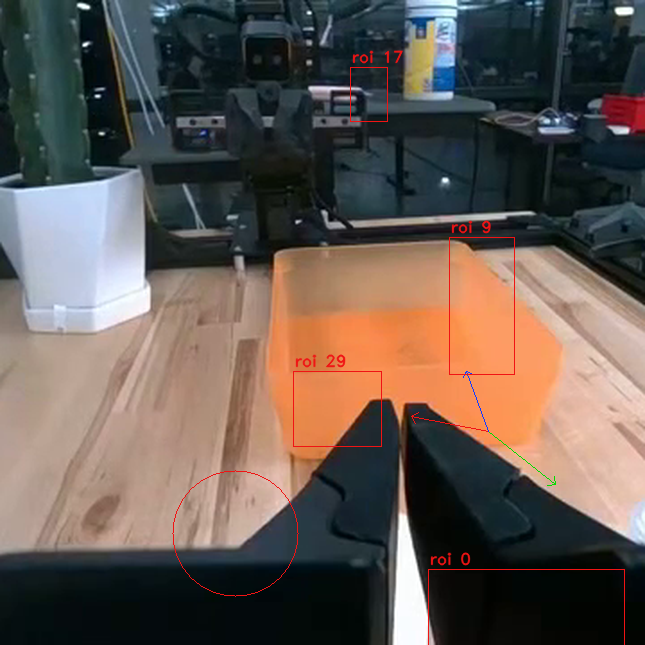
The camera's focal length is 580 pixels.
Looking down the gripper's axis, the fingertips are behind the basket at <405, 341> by 16 in.
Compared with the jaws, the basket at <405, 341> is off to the right.
